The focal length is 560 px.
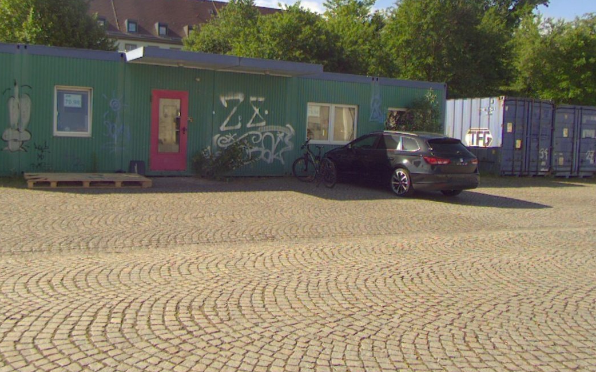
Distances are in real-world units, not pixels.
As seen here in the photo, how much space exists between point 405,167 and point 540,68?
156 ft

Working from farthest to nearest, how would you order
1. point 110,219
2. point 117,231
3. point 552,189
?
point 552,189 > point 110,219 > point 117,231

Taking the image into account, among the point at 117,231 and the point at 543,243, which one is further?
the point at 543,243

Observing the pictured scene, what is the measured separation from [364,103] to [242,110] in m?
4.27

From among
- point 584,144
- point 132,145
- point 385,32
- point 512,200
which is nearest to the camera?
point 512,200

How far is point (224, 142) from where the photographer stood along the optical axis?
48.6ft

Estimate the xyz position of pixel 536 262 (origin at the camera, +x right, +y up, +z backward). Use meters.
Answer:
(2.65, -0.81, -6.88)

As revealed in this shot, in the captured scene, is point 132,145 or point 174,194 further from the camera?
point 132,145

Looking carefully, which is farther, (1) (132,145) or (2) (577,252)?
(1) (132,145)

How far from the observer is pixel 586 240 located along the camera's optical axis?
8.46 metres

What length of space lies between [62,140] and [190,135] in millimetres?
3308

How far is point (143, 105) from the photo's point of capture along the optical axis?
1386cm

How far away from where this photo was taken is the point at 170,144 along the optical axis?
15.8 meters

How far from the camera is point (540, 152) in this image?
21626mm

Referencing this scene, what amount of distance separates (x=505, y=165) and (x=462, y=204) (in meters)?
9.98

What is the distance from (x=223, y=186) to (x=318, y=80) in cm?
601

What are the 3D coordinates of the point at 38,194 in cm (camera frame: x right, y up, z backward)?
(-452, -16, -931)

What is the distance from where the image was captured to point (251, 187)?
473 inches

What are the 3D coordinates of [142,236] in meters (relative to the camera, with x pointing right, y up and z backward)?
(-2.03, -0.64, -7.21)

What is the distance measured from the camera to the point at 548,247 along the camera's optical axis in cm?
781

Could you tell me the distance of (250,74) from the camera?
1541cm

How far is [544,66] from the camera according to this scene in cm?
5502

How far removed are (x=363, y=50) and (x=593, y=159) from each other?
2243 centimetres
